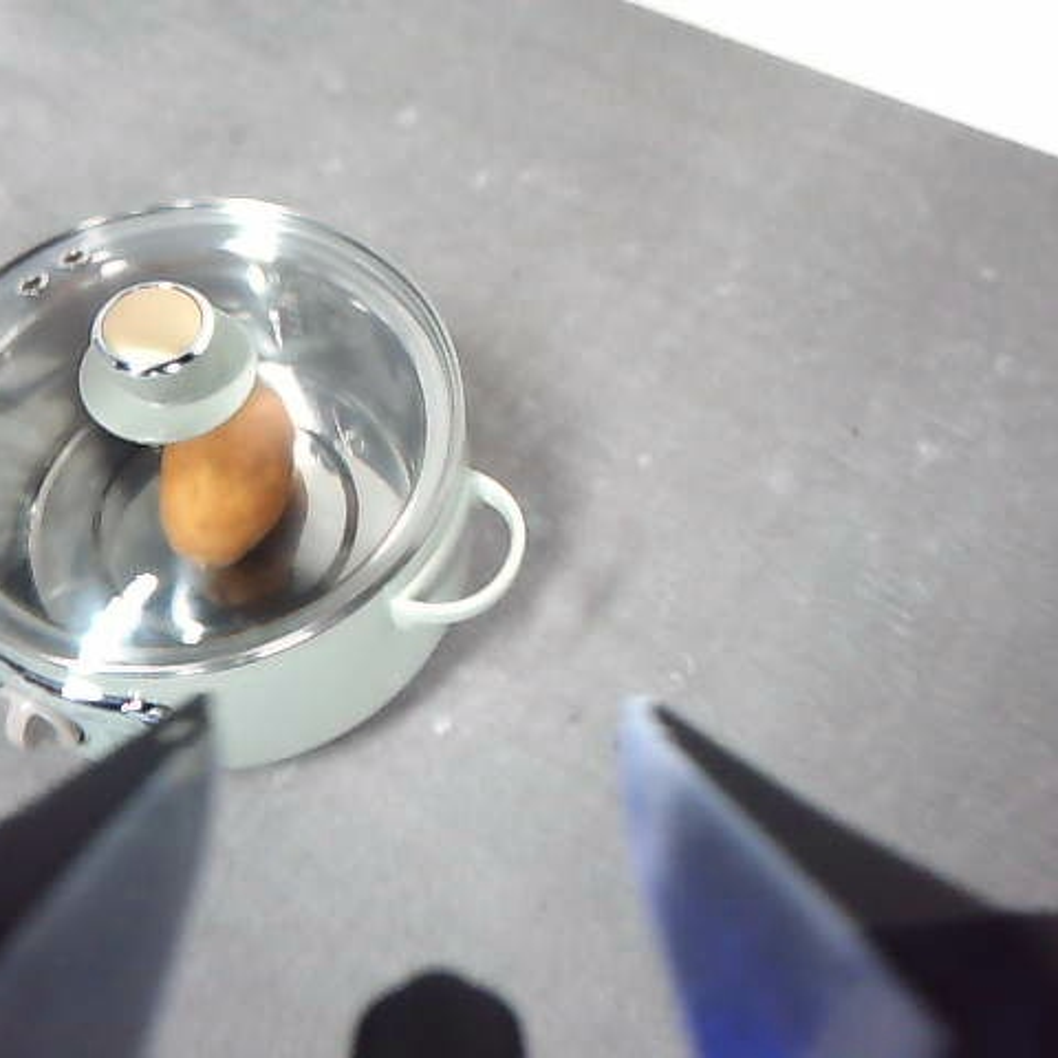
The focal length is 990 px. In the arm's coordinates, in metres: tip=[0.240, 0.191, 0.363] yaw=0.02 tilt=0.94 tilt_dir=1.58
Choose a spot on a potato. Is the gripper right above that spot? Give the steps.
Potato: at (225, 490)
Where the gripper would land: (398, 1027)
Gap right in the image ≈ -0.081 m
Gap up in the image ≈ 0.201 m
Image right, in the arm's axes = (cos(yaw), sin(yaw)) = (cos(0.02), sin(0.02)) = (1.000, 0.020)
Image up, in the arm's axes = (-sin(yaw), cos(yaw)) = (-0.020, 1.000)
Move = gap right × image right + gap up × image up = -0.081 × (1.000, 0.020) + 0.201 × (-0.020, 1.000) = (-0.085, 0.199) m
Goal = tip + move = (0.240, 0.191) + (-0.085, 0.199) = (0.155, 0.390) m
Length of the move = √((-0.085)² + 0.199²) = 0.216 m
Lined up (within 0.02 m)? 0.216 ≥ 0.02, so no
